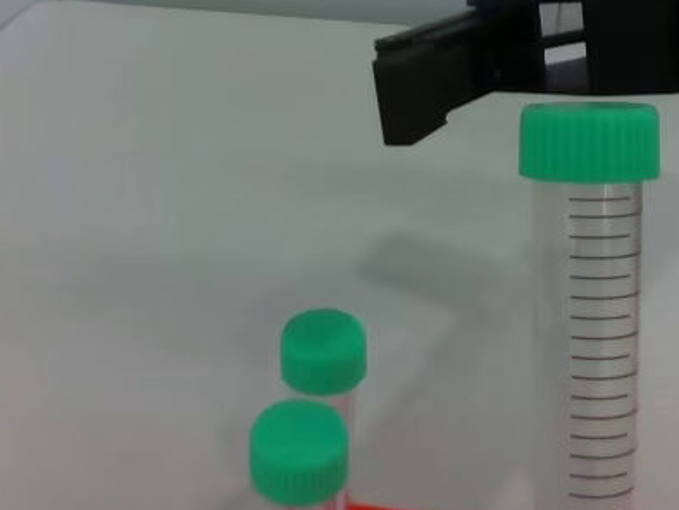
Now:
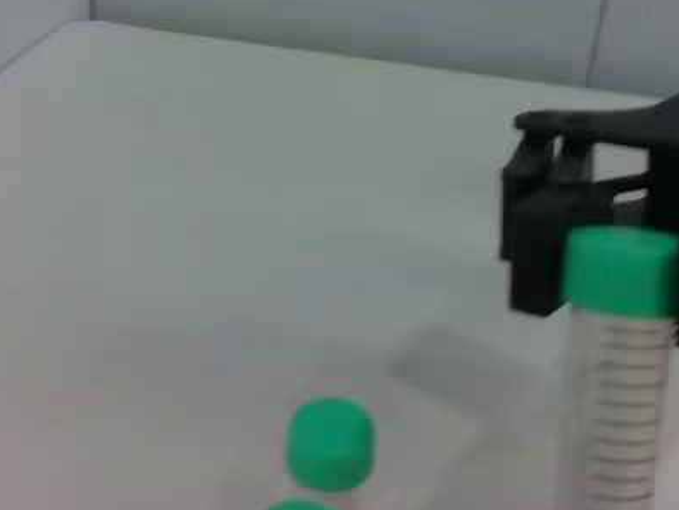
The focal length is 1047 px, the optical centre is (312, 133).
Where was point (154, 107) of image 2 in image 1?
[128, 78]
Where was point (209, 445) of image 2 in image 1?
[206, 389]
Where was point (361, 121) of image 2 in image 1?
[334, 79]
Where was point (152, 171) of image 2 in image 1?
[130, 138]
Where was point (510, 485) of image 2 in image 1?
[504, 405]
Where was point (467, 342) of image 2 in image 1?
[453, 277]
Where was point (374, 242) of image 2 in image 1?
[356, 190]
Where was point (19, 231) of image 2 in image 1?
[2, 203]
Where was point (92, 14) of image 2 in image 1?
out of view
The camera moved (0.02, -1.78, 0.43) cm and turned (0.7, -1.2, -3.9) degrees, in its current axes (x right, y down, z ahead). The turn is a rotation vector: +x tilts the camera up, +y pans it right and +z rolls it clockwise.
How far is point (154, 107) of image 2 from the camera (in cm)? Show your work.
Match in image 1: (128, 78)
Lens distortion: small
With the camera's turn undone = (128, 78) rotated by (-0.7, 1.2, 3.9) degrees = (154, 79)
Shift in y = 79 - 107 = -28 px
Pixels from centre = 79 - 133 = -54 px
Depth = (focal length * move down - pixels from centre * move ahead) / shift = (1047 * (-1.78) - (-54) * 0.43) / (-28) = (-1863.66 - (-23.22)) / (-28) = -1840.44 / (-28) = 65.7 cm
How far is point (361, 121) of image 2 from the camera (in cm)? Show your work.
Match in image 1: (334, 79)
Lens distortion: small
With the camera's turn undone = (334, 79) rotated by (-0.7, 1.2, 3.9) degrees = (359, 94)
Shift in y = 94 - 121 = -27 px
Pixels from centre = 94 - 133 = -39 px
Depth = (focal length * move down - pixels from centre * move ahead) / shift = (1047 * (-1.78) - (-39) * 0.43) / (-27) = (-1863.66 - (-16.77)) / (-27) = -1846.89 / (-27) = 68.4 cm
